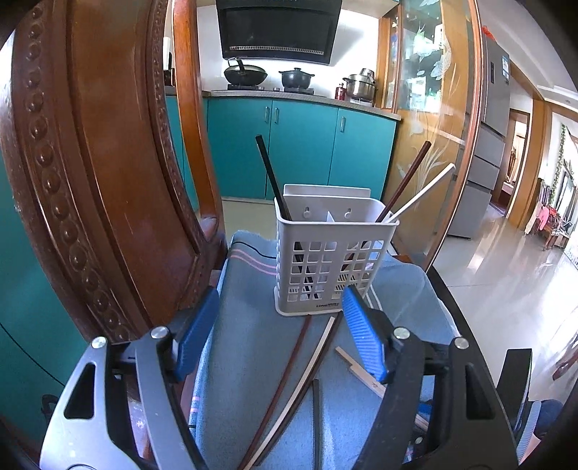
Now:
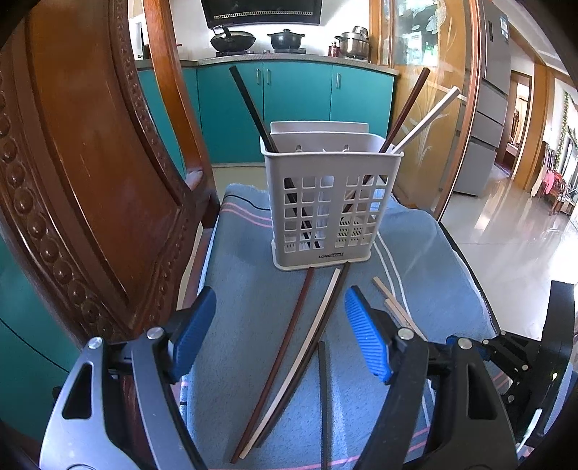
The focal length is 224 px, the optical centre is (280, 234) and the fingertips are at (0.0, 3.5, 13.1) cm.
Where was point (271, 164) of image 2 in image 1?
[285, 229]
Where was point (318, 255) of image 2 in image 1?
[316, 304]
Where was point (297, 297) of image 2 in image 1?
[296, 340]
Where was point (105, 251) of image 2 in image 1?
[140, 295]
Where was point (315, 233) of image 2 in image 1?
[316, 286]
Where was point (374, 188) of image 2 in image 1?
[370, 251]
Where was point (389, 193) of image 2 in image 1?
[383, 252]
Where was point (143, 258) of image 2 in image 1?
[168, 300]
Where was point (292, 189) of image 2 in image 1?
[300, 251]
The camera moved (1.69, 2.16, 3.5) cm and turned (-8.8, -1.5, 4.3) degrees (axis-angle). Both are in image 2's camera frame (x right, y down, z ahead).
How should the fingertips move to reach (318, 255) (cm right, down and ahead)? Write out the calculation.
In image 1: (316, 304)
Lens distortion: too large to triangulate
Depth by eye ≈ 27.1 cm
Right of the camera = (x - centre x) * depth / focal length = (318 - 280) * 27.1 / 224 = 4.6 cm
Down from the camera = (y - centre y) * depth / focal length = (255 - 234) * 27.1 / 224 = 2.5 cm
From the fingertips = (right, down, depth) - fingertips = (4.6, 2.5, 27.1) - (0.0, 3.5, 13.1) = (4.6, -1.0, 14.0) cm
Between the fingers? no
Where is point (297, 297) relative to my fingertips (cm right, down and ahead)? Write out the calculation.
In image 1: (296, 340)
Lens distortion: too large to triangulate
Depth by eye ≈ 24.6 cm
Right of the camera ≈ 2.0 cm
Down from the camera ≈ 7.1 cm
From the fingertips = (right, down, depth) - fingertips = (2.0, 7.1, 24.6) - (0.0, 3.5, 13.1) = (2.0, 3.6, 11.5) cm
Between the fingers? no
